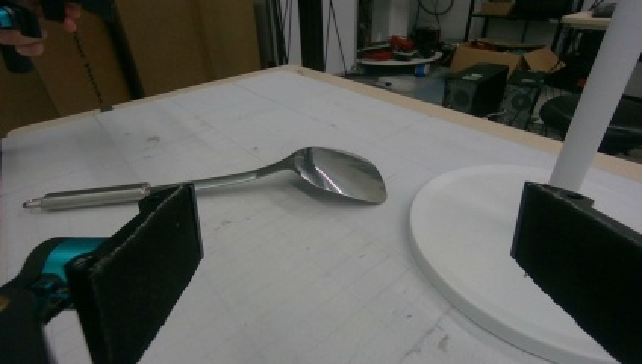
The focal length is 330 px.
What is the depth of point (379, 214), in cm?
30.0
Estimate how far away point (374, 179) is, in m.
0.33
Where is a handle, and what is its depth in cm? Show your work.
Location: (121, 193)
Endpoints: (23, 205), (149, 190)
Size in pixels = √((149 − 23)² + (205 − 190)²) = 127 px
Physical size ≈ 13.1 cm
Depth = focal length × physical size ÷ size in pixels = 330 × 13.1 ÷ 127 = 34.0 cm
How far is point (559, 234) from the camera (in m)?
0.07
